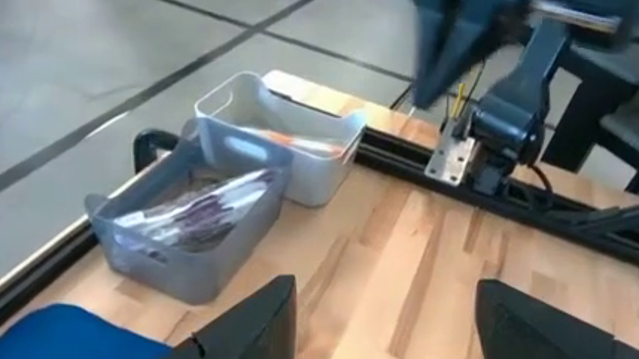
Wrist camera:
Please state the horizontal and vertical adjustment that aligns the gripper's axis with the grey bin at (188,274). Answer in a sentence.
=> The alignment correction needed for the grey bin at (188,274) in the gripper's own frame is 15.0 cm left and 14.3 cm down.
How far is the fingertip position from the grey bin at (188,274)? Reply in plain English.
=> Straight-line range from the fingertips to the grey bin at (188,274): 35.5 cm.
